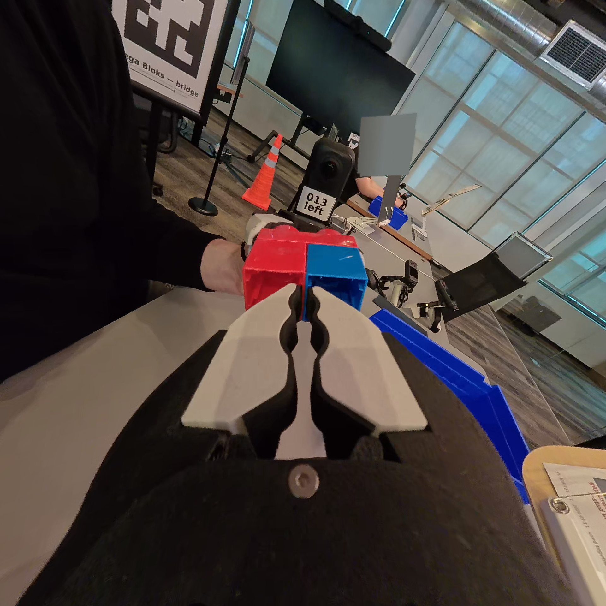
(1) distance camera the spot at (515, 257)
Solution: 1.60 metres.
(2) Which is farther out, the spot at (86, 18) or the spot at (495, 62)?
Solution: The spot at (495, 62).
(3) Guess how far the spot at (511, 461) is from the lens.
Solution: 0.40 metres.
